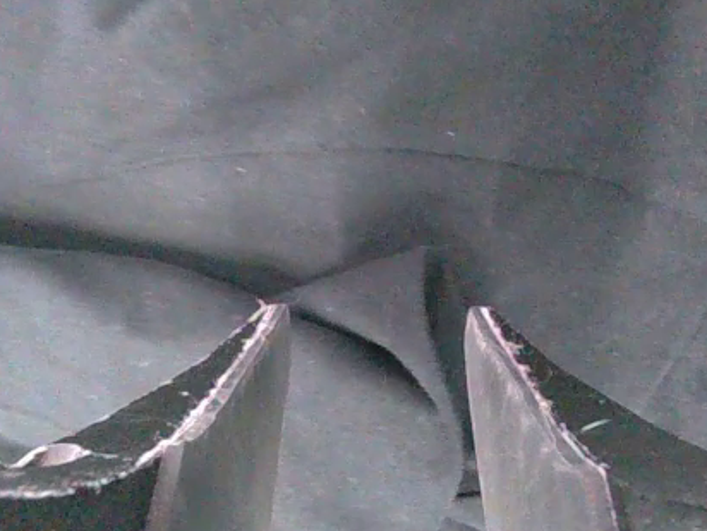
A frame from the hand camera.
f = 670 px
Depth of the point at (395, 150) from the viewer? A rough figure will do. 17 cm
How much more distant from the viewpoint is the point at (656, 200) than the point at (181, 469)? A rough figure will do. 8 cm
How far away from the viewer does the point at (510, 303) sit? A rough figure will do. 18 cm
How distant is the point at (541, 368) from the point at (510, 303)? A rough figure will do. 7 cm
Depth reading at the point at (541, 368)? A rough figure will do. 11 cm
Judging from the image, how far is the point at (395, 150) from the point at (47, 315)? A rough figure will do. 13 cm
